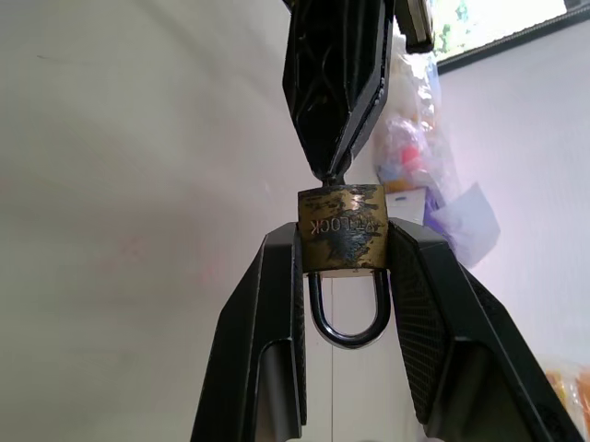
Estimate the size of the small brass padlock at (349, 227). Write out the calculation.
Real size ~ 2.3 cm
Edge pixels: (299, 230), (387, 226)
Size in the image = sqrt((387 - 299)**2 + (230 - 226)**2) = 88 px
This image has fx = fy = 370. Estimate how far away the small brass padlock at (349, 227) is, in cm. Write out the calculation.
Depth = focal length * real size / size in the image = 370 * 2.3 / 88 = 9.7 cm
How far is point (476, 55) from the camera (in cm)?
84.8
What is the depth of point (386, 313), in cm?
8.7
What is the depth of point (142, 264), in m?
0.165
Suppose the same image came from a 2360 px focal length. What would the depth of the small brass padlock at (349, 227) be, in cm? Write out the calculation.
Depth = focal length * real size / size in the image = 2360 * 2.3 / 88 = 61.7 cm
